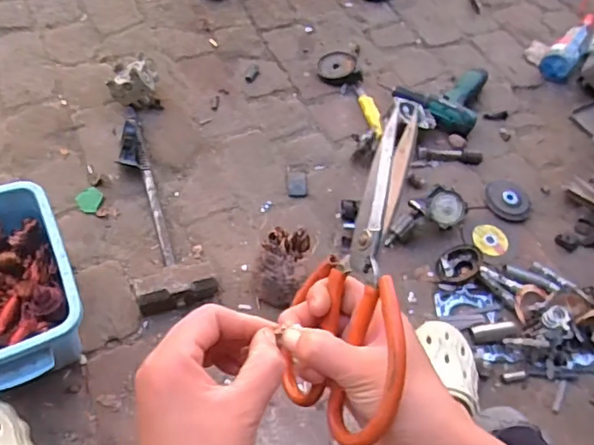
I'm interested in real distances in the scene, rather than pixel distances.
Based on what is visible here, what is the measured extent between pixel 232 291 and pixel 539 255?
53.3cm

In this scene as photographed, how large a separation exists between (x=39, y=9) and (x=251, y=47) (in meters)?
0.47

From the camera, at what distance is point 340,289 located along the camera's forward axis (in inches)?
14.32

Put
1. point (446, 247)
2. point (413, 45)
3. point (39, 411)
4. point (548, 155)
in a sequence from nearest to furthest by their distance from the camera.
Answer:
point (39, 411) → point (446, 247) → point (548, 155) → point (413, 45)

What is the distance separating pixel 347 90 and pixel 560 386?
2.162ft

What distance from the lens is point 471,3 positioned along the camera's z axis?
4.286 feet

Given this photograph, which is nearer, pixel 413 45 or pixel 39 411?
pixel 39 411

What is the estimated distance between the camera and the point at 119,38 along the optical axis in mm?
1165

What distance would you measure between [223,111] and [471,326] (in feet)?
1.99

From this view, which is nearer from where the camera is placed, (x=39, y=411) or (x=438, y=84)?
(x=39, y=411)

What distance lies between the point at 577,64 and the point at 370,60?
0.41 meters

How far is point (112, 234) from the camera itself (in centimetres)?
94.1

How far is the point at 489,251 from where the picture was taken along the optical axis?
3.283 ft

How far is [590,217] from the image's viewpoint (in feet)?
3.35

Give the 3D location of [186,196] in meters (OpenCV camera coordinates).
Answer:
(-0.201, -0.048, 1.004)

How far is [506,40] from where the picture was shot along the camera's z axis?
1252 mm

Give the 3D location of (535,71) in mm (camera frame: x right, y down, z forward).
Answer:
(496, -315, 1203)

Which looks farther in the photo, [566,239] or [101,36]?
[101,36]

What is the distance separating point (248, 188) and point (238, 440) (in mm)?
756

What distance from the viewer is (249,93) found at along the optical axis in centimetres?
113.3

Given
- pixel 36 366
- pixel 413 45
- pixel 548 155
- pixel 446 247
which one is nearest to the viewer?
pixel 36 366

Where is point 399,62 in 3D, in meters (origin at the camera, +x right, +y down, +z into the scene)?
(0.217, -0.342, 1.212)

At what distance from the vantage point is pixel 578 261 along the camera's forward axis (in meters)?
1.00
